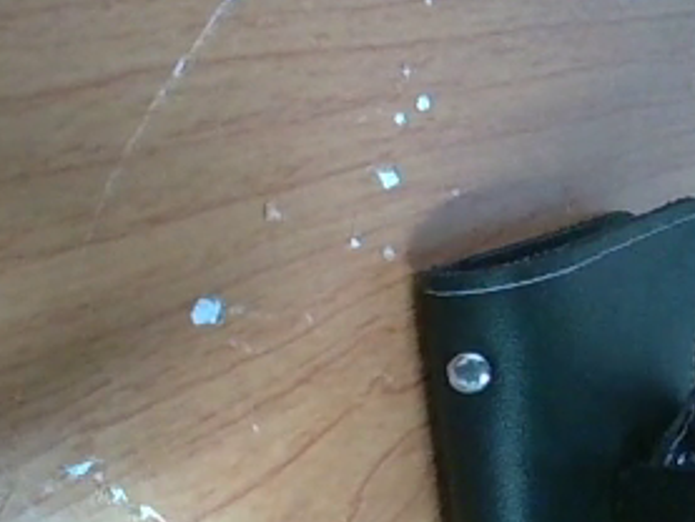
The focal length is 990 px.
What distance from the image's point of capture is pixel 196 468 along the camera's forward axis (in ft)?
0.43

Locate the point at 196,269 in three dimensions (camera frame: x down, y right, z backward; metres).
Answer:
(0.001, -0.020, -0.132)

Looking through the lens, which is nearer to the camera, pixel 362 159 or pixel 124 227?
pixel 124 227

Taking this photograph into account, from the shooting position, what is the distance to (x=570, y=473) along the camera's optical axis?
0.562 ft

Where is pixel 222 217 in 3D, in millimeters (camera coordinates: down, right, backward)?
(-6, -17, -135)

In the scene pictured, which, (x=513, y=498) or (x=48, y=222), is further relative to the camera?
(x=513, y=498)

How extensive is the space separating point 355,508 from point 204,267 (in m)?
0.05

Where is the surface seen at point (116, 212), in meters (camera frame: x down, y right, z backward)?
(-0.006, -0.029, -0.123)

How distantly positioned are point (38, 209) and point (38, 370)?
0.062 feet

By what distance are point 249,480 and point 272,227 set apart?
0.04m

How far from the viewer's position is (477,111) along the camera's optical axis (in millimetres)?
175

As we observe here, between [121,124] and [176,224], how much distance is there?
1.5 cm

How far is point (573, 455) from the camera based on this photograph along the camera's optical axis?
0.17 m

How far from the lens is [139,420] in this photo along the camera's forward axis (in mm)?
125

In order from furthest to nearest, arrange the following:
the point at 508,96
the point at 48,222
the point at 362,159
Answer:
the point at 508,96, the point at 362,159, the point at 48,222

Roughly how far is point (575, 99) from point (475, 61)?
3.3 centimetres

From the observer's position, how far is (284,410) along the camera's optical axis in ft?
0.47

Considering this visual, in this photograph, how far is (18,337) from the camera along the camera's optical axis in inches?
4.46

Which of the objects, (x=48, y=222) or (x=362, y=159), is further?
(x=362, y=159)

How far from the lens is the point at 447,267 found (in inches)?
6.52

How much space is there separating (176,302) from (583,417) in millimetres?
80

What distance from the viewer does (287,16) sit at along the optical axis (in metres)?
0.14

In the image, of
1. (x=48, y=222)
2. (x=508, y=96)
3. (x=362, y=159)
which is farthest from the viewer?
(x=508, y=96)
